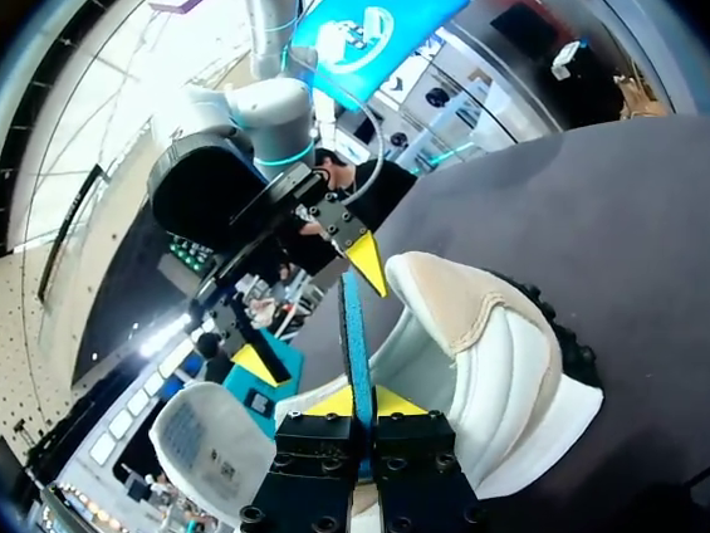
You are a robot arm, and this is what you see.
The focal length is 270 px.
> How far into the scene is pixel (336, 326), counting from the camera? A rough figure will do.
~591 millimetres
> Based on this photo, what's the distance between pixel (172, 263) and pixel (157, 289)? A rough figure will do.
~739 millimetres
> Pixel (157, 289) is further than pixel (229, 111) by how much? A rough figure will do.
~4769 millimetres
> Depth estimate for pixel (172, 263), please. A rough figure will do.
~5238 millimetres
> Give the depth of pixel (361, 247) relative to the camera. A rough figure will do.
~154 millimetres
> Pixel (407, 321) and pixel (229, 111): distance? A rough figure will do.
~303 millimetres
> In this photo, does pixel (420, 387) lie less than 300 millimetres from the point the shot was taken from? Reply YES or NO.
YES
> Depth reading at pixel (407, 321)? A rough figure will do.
~132 millimetres
